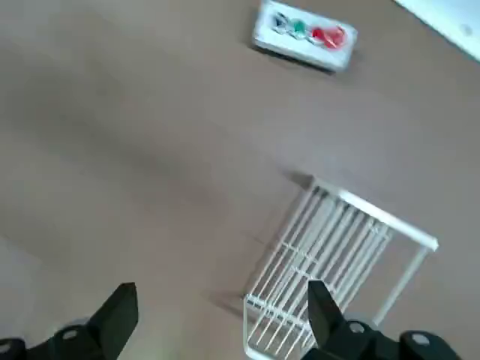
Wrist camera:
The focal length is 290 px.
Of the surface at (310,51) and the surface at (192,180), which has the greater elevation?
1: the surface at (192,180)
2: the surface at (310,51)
2
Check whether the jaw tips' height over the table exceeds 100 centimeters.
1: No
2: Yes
1
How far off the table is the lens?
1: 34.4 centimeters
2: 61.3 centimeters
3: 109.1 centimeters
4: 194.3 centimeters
2
